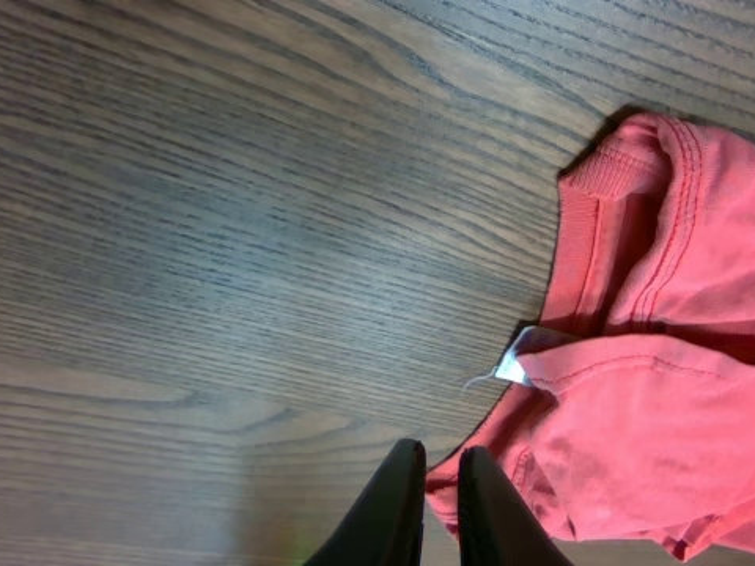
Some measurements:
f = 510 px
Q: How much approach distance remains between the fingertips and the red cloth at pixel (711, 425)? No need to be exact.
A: Roughly 120 mm
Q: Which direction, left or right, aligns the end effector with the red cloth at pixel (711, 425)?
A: Right
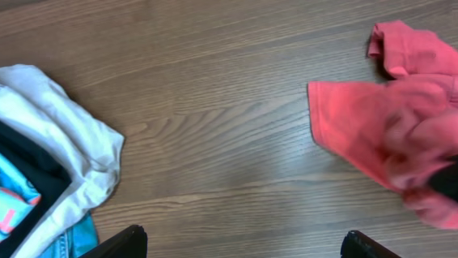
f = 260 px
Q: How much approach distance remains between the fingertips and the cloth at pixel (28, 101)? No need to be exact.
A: Roughly 273 mm
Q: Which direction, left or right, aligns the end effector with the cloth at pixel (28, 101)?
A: Left
